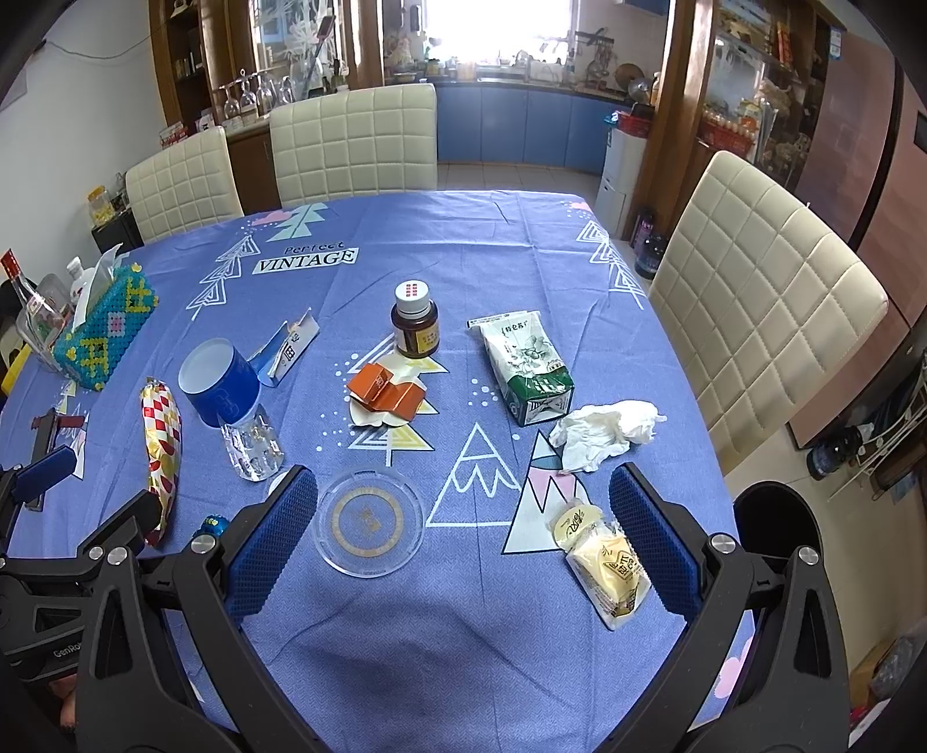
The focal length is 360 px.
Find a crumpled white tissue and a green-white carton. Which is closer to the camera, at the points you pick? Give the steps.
Crumpled white tissue: at (603, 432), depth ≈ 27.7 cm
Green-white carton: at (530, 362), depth ≈ 30.5 cm
Depths: 27.7 < 30.5
Closer to the camera: crumpled white tissue
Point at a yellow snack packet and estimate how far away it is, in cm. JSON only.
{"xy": [609, 559], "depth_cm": 20.7}
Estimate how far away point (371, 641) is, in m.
0.19
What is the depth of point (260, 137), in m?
1.10
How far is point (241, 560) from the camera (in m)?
0.06
